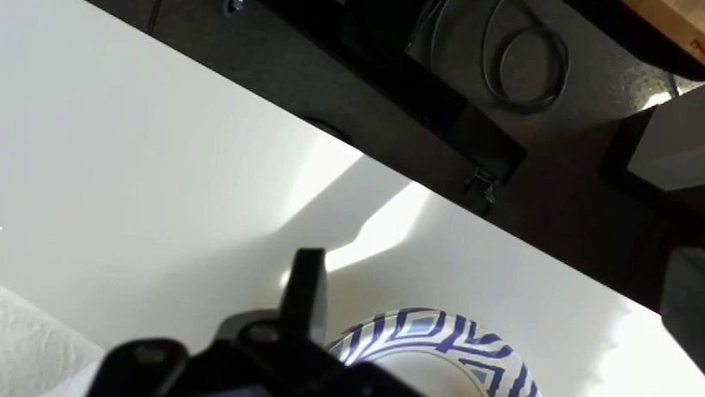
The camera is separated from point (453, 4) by 46.2 inches.
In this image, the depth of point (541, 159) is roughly 45.6 inches.
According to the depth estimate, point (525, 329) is 15.3 inches from the camera.
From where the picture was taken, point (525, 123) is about 45.8 inches away.
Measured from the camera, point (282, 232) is 15.0 inches away.
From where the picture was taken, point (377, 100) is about 44.9 inches away.
